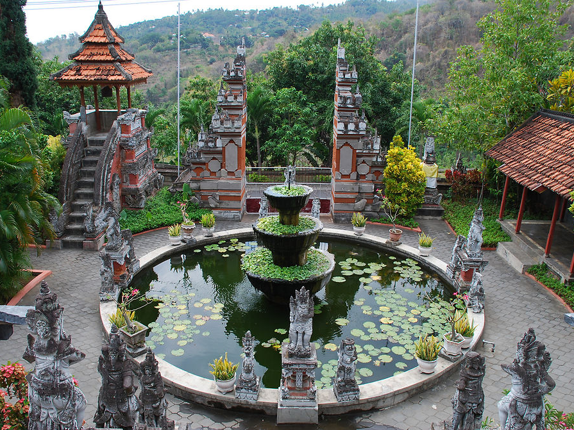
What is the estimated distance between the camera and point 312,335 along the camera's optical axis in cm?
1051

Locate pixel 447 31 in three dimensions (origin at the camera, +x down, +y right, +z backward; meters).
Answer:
(-16.23, 14.13, -43.08)

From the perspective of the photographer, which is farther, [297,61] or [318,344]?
[297,61]

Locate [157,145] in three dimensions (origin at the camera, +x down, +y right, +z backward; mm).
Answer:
(-3559, -6663, -24966)

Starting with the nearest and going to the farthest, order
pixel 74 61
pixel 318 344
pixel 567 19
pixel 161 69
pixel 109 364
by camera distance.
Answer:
1. pixel 109 364
2. pixel 318 344
3. pixel 74 61
4. pixel 567 19
5. pixel 161 69

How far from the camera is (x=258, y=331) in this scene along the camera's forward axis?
10.7 metres

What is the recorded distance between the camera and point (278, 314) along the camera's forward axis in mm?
11358

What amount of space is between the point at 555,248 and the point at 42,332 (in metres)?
13.8

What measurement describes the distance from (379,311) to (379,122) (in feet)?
49.9

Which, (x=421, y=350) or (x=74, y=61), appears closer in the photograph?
(x=421, y=350)

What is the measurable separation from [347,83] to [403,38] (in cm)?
2926

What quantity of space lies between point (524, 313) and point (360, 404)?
5.58m

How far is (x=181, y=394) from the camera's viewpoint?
8529mm

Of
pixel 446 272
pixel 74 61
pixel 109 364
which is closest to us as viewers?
pixel 109 364

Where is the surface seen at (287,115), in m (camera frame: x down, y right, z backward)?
(-4.90, 0.03, -23.88)

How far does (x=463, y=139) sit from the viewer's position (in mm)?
17972

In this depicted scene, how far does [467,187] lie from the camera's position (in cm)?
1877

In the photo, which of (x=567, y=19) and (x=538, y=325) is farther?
(x=567, y=19)

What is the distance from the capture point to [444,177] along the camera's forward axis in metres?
20.0

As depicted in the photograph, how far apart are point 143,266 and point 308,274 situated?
4846 millimetres

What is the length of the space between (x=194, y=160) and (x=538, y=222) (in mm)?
11974

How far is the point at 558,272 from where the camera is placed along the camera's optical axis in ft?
41.7

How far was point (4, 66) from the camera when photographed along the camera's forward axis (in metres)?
19.4
